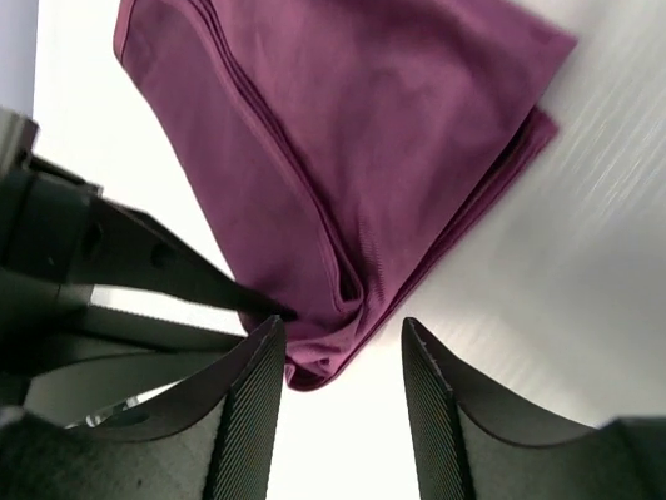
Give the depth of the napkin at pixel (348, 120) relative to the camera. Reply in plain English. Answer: Somewhere near 7.7 inches.
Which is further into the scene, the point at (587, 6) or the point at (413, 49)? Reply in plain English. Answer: The point at (413, 49) is further.
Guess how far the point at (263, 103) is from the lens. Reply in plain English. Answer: It's 9.2 inches away.
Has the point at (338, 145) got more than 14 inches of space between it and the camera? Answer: No
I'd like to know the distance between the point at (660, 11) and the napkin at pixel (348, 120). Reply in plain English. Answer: It's about 4.2 inches.
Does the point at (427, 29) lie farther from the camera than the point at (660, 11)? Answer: Yes
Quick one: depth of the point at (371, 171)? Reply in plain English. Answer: Maybe 7.4 inches.
